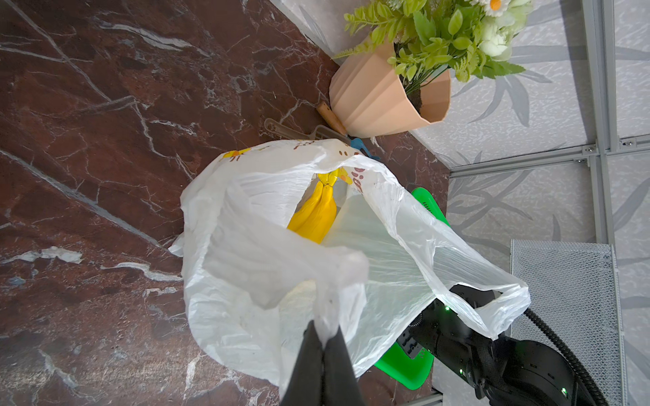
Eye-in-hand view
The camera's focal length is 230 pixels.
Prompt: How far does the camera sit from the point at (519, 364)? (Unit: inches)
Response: 10.3 in.

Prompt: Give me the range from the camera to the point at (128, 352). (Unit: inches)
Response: 11.0 in.

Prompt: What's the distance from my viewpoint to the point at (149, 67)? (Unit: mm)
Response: 306 mm.

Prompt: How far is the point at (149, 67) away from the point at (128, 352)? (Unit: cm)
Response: 34.3 cm.

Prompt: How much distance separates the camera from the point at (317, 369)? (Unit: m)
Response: 0.068 m.

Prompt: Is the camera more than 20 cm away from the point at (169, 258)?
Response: Yes.

